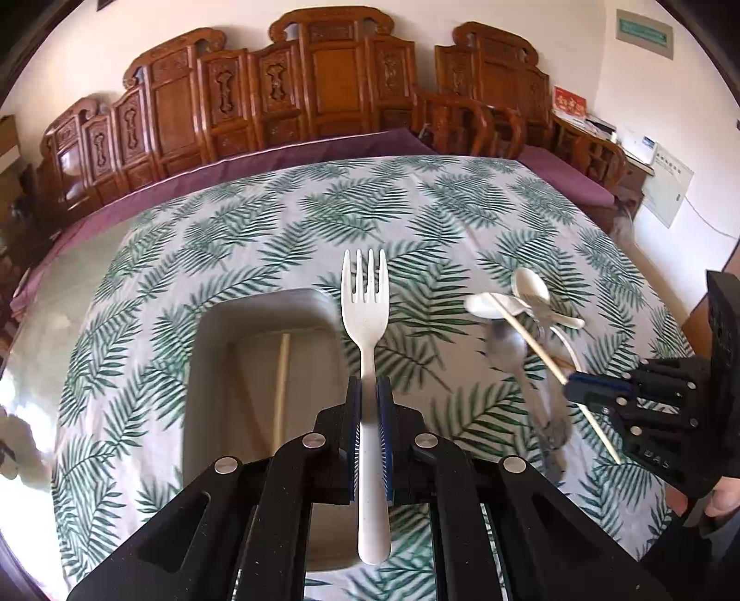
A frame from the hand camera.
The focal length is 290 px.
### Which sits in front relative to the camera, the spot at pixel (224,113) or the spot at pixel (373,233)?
spot at pixel (373,233)

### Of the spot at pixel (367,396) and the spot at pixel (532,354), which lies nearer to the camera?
spot at pixel (367,396)

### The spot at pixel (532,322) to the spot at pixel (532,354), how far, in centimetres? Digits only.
4.3

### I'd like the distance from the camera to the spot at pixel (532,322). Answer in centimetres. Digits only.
27.6

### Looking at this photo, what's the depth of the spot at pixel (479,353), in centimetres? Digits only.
25.4

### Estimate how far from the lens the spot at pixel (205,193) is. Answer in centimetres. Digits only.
48.1

